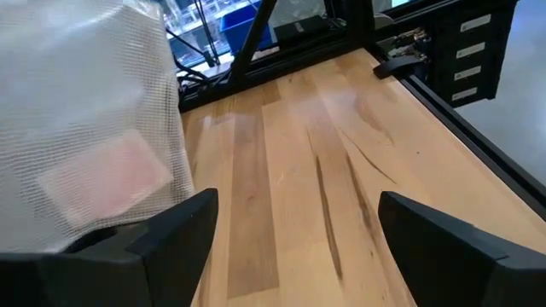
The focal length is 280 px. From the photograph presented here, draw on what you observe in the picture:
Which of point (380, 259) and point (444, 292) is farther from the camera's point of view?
point (380, 259)

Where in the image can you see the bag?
(85, 128)

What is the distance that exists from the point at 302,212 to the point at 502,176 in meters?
0.162

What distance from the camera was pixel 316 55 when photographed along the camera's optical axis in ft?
1.573

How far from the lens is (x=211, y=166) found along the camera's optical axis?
366mm

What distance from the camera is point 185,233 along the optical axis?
0.076 meters

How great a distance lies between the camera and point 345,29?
1.635ft

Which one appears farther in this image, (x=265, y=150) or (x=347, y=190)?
(x=265, y=150)

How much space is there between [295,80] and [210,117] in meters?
0.160

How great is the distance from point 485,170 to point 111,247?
0.261 meters

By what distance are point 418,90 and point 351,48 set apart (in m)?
0.176

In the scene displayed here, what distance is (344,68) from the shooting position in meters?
0.438

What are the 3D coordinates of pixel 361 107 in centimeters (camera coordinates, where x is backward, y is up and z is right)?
(-34.6, 6.2, 10.7)

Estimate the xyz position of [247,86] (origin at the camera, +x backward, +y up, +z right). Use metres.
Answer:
(-0.502, 0.126, -0.050)

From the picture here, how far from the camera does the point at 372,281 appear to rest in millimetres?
191

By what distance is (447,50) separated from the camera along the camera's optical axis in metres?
0.470

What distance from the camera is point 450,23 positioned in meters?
0.447

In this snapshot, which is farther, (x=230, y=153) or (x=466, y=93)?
(x=466, y=93)
